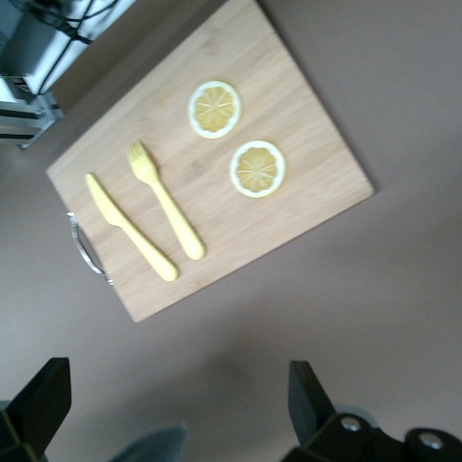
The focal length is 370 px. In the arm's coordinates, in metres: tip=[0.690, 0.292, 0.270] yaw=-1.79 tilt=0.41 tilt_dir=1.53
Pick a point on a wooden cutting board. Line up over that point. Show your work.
Wooden cutting board: at (236, 48)
Going straight down, the gripper lands at: (292, 243)
Gap right in the picture ≈ -0.061 m
Gap up in the picture ≈ 0.204 m
Picture right, in the arm's axes = (cos(yaw), sin(yaw)) = (cos(-1.79), sin(-1.79)) = (-0.217, -0.976)
Picture up, in the arm's axes = (-sin(yaw), cos(yaw)) = (0.976, -0.217)
Move = gap right * picture right + gap up * picture up = -0.061 * (-0.217, -0.976) + 0.204 * (0.976, -0.217) = (0.212, 0.015) m
Target = tip + move = (0.690, 0.292) + (0.212, 0.015) = (0.902, 0.307) m
Length of the move = sqrt(0.212^2 + 0.015^2) = 0.213 m
Lined up before moving (within 0.02 m)? 0.213 >= 0.02, so no
